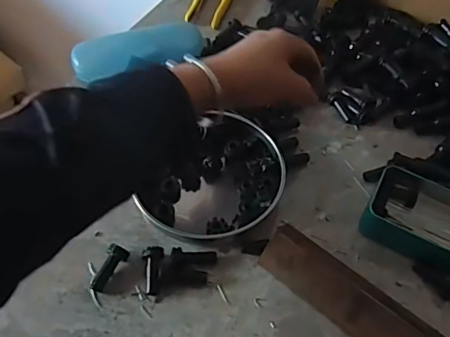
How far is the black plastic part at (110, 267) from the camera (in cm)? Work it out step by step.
Opposite edges: (122, 246), (95, 292)
Real size ≈ 4.3 cm
Size in pixels = √((122 - 95)² + (292 - 246)²) = 53 px
Focal length ≈ 460 px
Distance = focal length · real size / size in pixels = 460 · 4.3 / 53 = 37.3 cm
